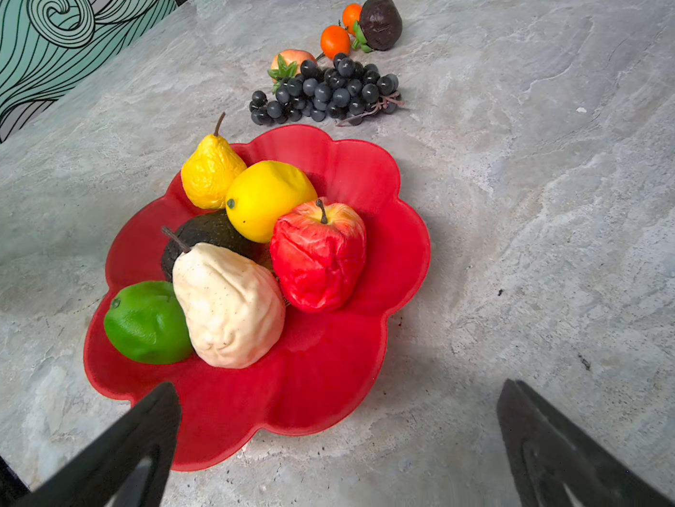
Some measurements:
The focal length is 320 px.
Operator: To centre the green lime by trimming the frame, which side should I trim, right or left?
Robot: Right.
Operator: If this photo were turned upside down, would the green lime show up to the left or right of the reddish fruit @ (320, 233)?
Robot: Right.
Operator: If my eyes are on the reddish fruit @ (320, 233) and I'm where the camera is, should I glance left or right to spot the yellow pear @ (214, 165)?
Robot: Left.
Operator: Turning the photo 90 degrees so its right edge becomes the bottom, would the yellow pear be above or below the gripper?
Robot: Above.
